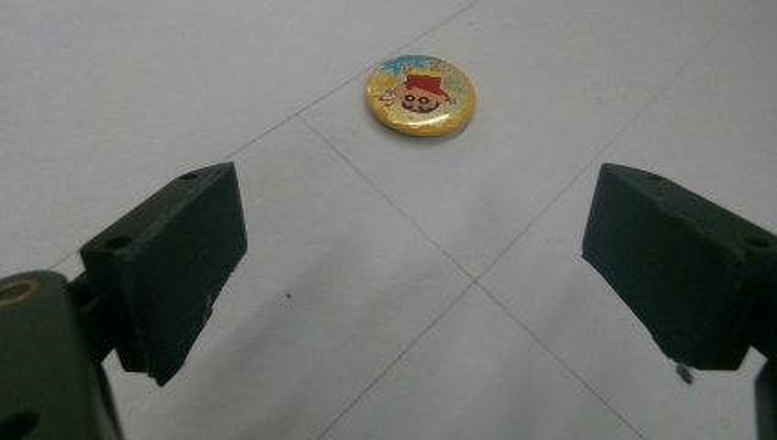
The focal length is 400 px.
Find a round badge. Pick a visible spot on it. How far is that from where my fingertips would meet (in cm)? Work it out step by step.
Where the fingertips would meet: pixel (406, 202), depth ≈ 10.8 cm
Round badge: pixel (418, 88), depth ≈ 15.6 cm
Ahead = object depth - fingertip depth = 15.6 - 10.8 = 4.8 cm
Right of the fingertips ≈ 0.7 cm
Down from the fingertips ≈ -4.7 cm
Distance = sqrt(ahead^2 + right^2 + down^2) = sqrt(4.8^2 + 0.7^2 + (-4.7)^2) = 6.8 cm
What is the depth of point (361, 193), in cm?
14.2
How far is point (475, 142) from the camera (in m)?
0.155
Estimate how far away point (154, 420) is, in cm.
10.5
